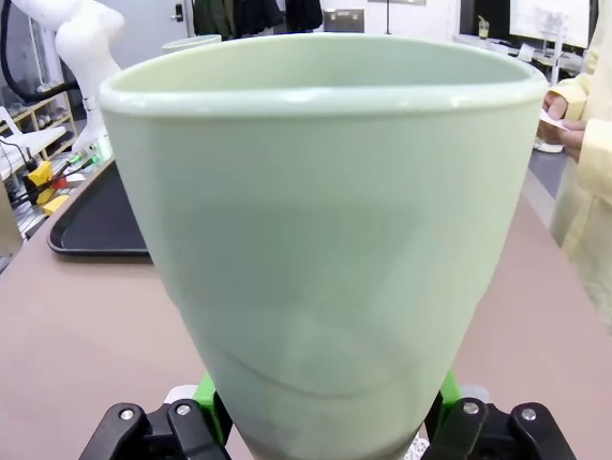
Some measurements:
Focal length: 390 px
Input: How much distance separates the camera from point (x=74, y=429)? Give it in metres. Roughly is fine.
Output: Its depth is about 0.20 m.
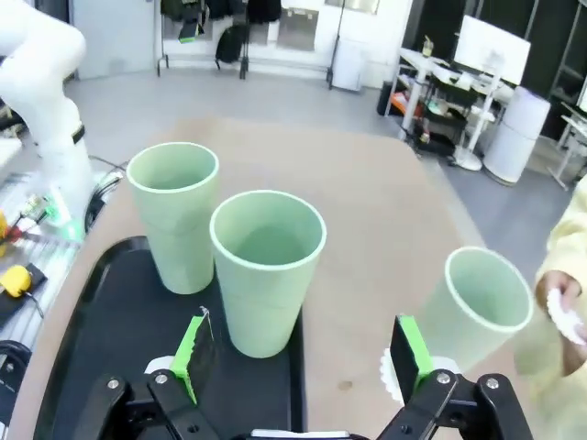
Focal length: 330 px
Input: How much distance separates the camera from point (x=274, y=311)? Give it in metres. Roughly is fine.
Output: Its depth is about 0.26 m.
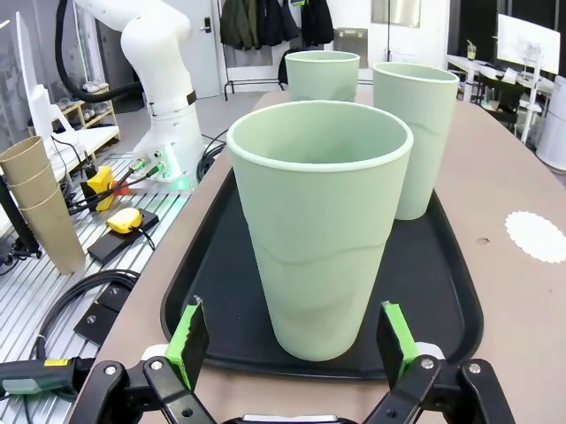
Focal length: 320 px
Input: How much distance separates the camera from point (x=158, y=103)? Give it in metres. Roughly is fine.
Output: Its depth is about 0.63 m.
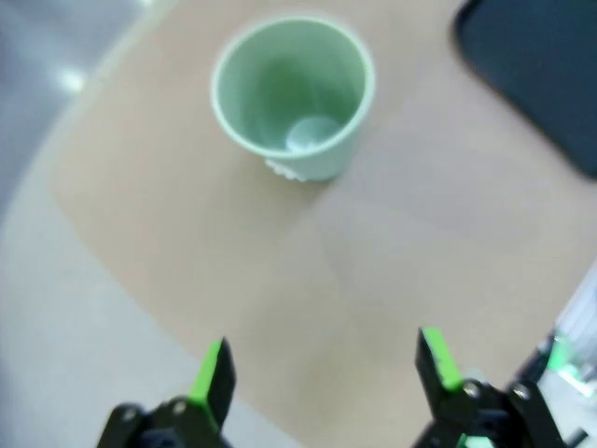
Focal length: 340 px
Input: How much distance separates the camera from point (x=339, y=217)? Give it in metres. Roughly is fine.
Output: Its depth is about 0.32 m.
